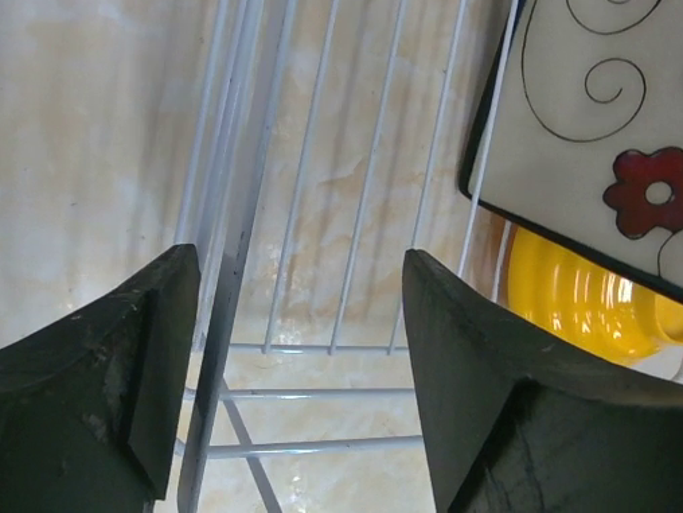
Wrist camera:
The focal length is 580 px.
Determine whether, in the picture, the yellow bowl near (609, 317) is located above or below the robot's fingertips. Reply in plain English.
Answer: In the picture, the yellow bowl near (609, 317) is below the robot's fingertips.
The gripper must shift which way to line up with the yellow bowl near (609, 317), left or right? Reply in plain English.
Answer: To grasp the yellow bowl near (609, 317), the jaws have to slide right.
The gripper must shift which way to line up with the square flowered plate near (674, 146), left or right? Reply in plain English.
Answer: To grasp the square flowered plate near (674, 146), the jaws have to slide right.
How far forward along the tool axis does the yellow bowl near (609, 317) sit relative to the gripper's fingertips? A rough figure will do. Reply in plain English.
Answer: In the pointing direction, the distance still to close between the jaws and the yellow bowl near (609, 317) is 6 cm.
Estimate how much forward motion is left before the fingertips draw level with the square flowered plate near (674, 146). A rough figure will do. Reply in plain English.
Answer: Only counting the approach direction, the square flowered plate near (674, 146) is forward of the fingertip plane by 8 cm.
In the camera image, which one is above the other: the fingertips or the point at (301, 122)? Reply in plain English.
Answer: The point at (301, 122) appears above the fingertips in the camera image.
